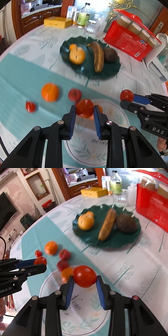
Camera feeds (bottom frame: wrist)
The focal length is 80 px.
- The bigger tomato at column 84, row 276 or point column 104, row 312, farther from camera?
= point column 104, row 312
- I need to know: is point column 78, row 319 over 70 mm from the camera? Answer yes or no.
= Yes
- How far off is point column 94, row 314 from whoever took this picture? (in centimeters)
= 13.7
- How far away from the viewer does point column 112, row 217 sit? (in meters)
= 0.209
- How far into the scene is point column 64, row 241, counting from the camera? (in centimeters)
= 27.1
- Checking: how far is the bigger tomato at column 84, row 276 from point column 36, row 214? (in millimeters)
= 1781
